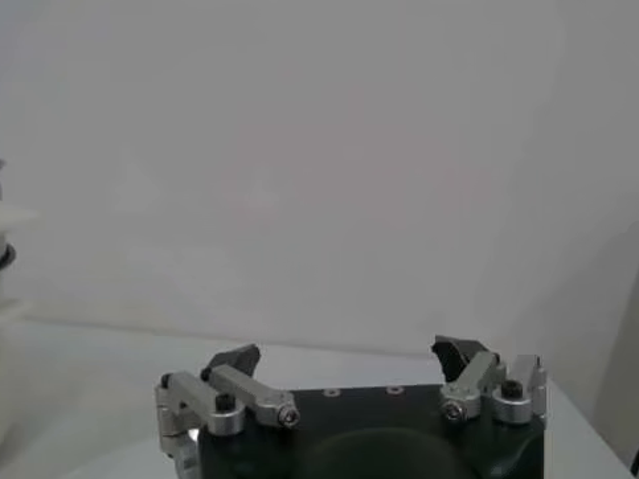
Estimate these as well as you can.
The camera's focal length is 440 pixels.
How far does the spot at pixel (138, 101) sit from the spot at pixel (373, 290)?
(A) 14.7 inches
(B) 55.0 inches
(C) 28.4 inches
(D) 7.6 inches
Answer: A
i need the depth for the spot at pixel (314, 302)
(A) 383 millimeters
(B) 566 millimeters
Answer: B
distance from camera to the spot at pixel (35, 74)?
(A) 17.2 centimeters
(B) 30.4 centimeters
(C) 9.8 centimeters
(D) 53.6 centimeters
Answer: D
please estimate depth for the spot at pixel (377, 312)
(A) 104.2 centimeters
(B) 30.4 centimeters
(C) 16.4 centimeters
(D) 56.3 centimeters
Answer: D
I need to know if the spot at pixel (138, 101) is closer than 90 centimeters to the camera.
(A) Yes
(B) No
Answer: A
